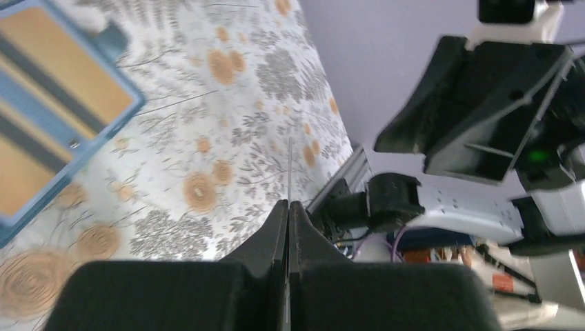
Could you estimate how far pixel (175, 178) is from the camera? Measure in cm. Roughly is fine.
I'd estimate 28 cm.
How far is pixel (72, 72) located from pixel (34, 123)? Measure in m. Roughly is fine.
Around 0.05 m.
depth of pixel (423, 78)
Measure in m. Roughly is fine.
Depth: 0.24 m.
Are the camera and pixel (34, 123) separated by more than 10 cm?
Yes.
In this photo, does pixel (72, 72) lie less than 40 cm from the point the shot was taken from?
Yes.
